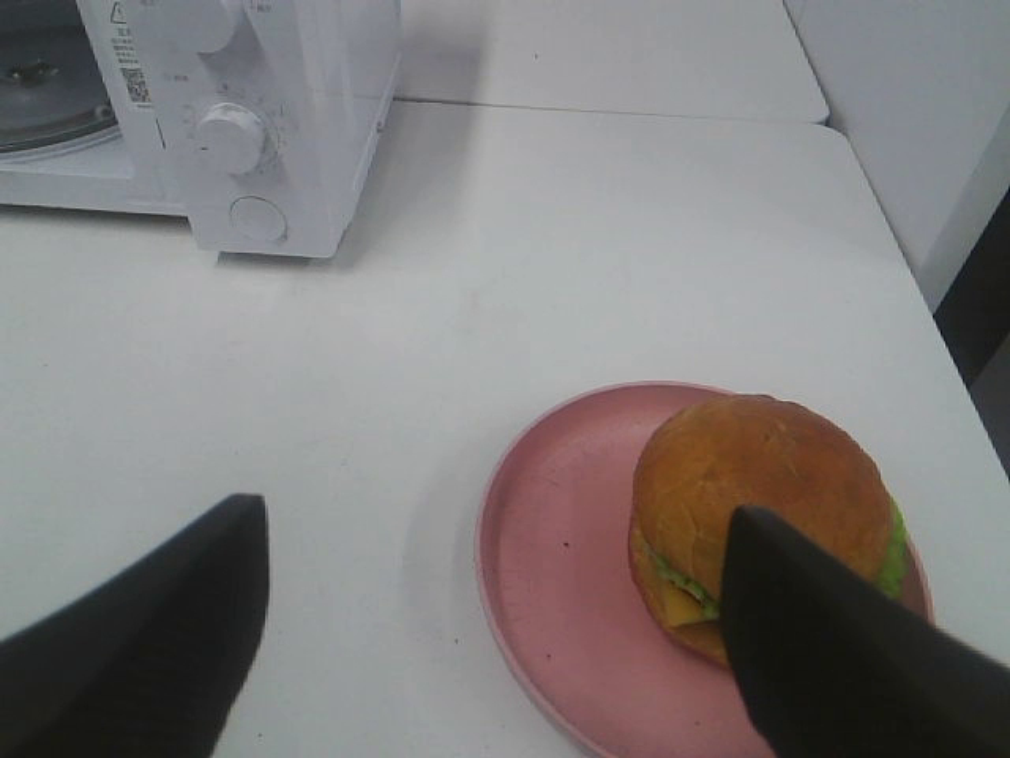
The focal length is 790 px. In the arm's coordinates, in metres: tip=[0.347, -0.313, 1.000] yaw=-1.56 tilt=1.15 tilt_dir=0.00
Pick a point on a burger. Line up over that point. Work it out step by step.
Burger: pixel (758, 474)
Spot straight below the gripper: below the image
Offset right in the image ≈ 0.106 m
Offset up in the image ≈ 0.118 m
Image right, in the arm's axes = (cos(yaw), sin(yaw)) = (cos(-1.56), sin(-1.56)) = (0.011, -1.000)
Image up, in the arm's axes = (-sin(yaw), cos(yaw)) = (1.000, 0.011)
Move = offset right × image right + offset up × image up = 0.106 × (0.011, -1.000) + 0.118 × (1.000, 0.011) = (0.119, -0.105) m
Goal = tip + move = (0.347, -0.313) + (0.119, -0.105) = (0.466, -0.418) m
Length of the move = √(0.119² + (-0.105)²) = 0.159 m
Lined up to begin with (within 0.02 m)? 0.159 ≥ 0.02, so no
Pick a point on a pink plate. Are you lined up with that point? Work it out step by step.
Pink plate: pixel (546, 585)
Spot straight below the gripper: below the image
Offset right in the image ≈ 0.032 m
Offset up in the image ≈ 0.123 m
Image right, in the arm's axes = (cos(yaw), sin(yaw)) = (cos(-1.56), sin(-1.56)) = (0.011, -1.000)
Image up, in the arm's axes = (-sin(yaw), cos(yaw)) = (1.000, 0.011)
Move = offset right × image right + offset up × image up = 0.032 × (0.011, -1.000) + 0.123 × (1.000, 0.011) = (0.123, -0.031) m
Goal = tip + move = (0.347, -0.313) + (0.123, -0.031) = (0.470, -0.344) m
Length of the move = √(0.123² + (-0.031)²) = 0.127 m
Lined up (within 0.02 m)? 0.127 ≥ 0.02, so no
